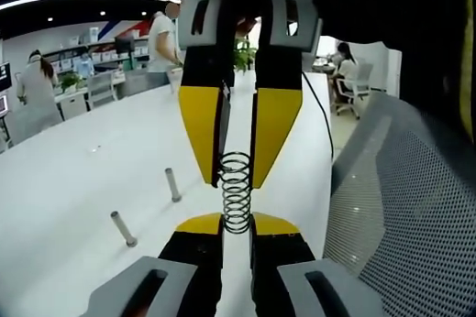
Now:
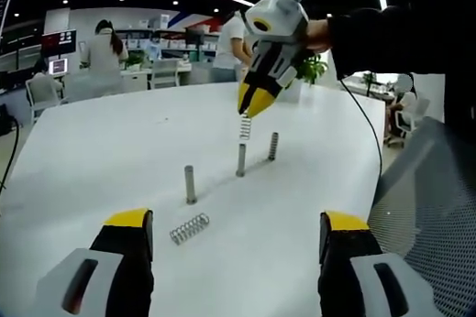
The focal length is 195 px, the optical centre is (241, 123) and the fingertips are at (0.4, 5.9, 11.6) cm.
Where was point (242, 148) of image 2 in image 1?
[170, 173]
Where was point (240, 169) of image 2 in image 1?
[175, 194]
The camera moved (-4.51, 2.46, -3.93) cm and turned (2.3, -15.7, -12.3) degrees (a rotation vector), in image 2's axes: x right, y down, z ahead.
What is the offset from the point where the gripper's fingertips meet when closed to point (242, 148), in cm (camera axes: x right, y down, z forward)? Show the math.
Match in image 1: (170, 173)
Lens distortion: too large to triangulate
Depth by eye ≈ 31.6 cm
Right of the camera ≈ 0.2 cm
Down from the camera ≈ 4.2 cm
From the fingertips = (right, down, depth) - fingertips = (0.2, 4.2, 31.6) - (0.4, 5.9, 11.6) = (-0.2, -1.7, 20.0) cm
Is that point where the fingertips would close? no
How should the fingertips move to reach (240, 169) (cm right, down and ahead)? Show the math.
Match in image 1: (175, 194)
Lens distortion: too large to triangulate
Depth by eye ≈ 33.0 cm
Right of the camera ≈ -0.1 cm
Down from the camera ≈ 8.1 cm
From the fingertips = (right, down, depth) - fingertips = (-0.1, 8.1, 33.0) - (0.4, 5.9, 11.6) = (-0.5, 2.2, 21.4) cm
Is that point where the fingertips would close? no
